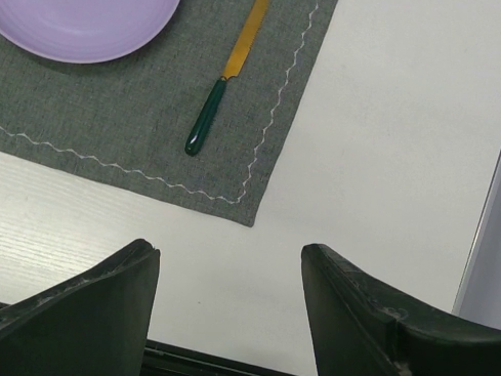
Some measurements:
Operator: How much approach distance remains between the fingertips and the purple plate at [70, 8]? Give it in mm.
Robot: 298 millimeters
Operator: Is the placemat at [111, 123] positioned less than 500 millimeters from the arm's fingertips? Answer yes or no.
Robot: yes
Operator: Looking at the gripper, is the purple plate off to its left or its right?
Robot: left
